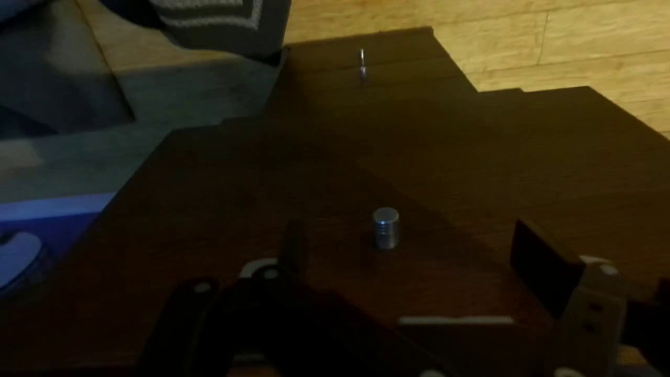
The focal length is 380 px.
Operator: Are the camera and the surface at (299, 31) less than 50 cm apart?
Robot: no
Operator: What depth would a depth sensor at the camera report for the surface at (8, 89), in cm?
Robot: 113.8 cm
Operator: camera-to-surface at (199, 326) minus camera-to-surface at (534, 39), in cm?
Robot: -95.1 cm
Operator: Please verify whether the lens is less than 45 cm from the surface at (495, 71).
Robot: no
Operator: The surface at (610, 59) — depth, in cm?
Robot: 107.4 cm
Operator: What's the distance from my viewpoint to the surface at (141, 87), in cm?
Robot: 115.6 cm
